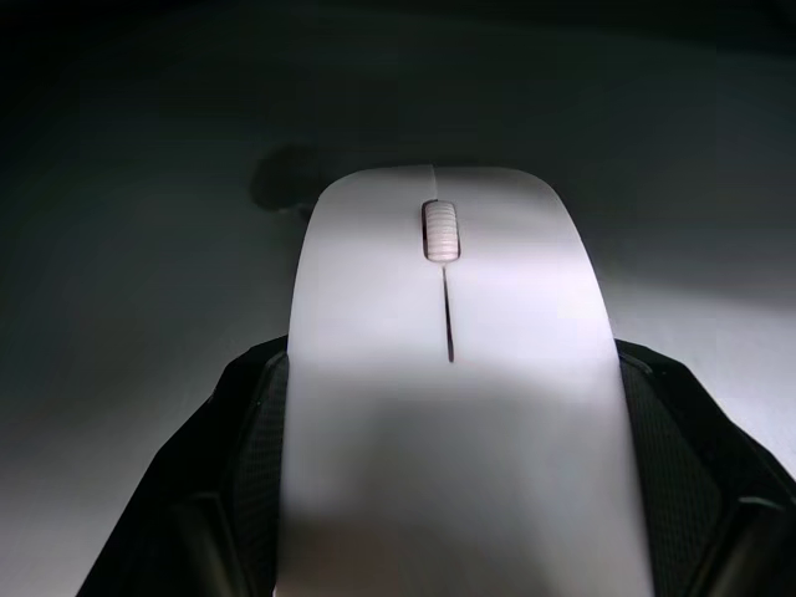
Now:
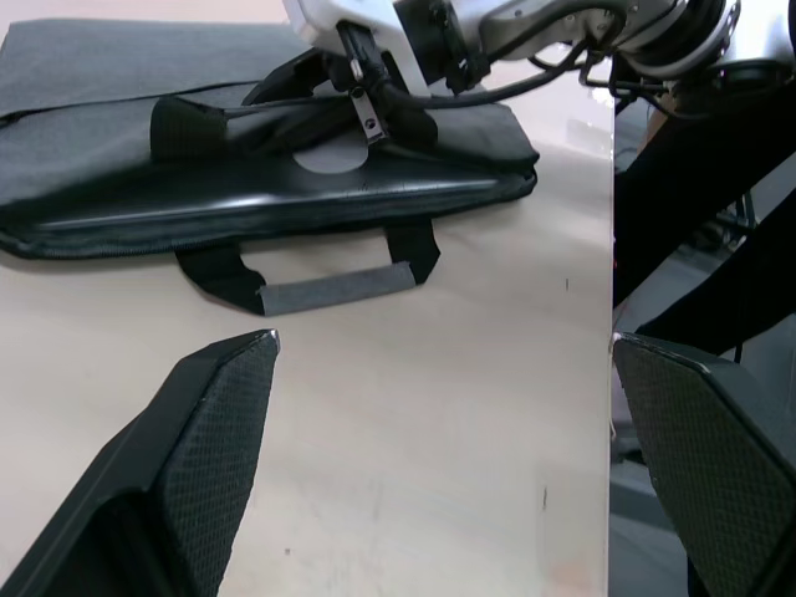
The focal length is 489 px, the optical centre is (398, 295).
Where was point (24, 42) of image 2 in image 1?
out of view
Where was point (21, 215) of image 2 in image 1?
out of view
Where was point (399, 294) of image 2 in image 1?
out of view
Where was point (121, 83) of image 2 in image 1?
out of view
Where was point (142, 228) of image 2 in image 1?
out of view
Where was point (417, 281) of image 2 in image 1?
out of view
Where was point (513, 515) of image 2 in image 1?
out of view
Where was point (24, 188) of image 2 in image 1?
out of view
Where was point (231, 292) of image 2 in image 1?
out of view
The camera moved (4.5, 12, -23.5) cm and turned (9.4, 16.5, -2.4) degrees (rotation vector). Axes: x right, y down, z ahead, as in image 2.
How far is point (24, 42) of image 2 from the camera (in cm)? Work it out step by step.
Same point in image 1: out of view, so can't triangulate
Depth ≈ 36.4 cm
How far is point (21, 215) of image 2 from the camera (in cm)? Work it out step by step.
Same point in image 1: out of view, so can't triangulate
Depth ≈ 25.0 cm
